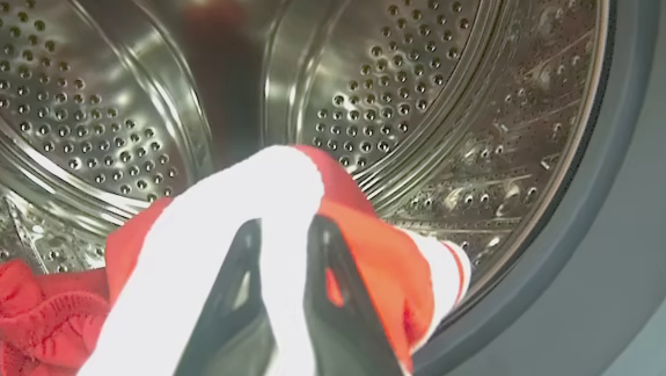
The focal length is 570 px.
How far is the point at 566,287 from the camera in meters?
0.180

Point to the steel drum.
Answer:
(65, 27)

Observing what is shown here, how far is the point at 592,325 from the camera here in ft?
0.551

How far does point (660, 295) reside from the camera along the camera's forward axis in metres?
0.150

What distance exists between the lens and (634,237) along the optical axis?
160 mm

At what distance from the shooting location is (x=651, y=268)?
0.153 m

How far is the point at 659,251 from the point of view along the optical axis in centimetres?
15.1
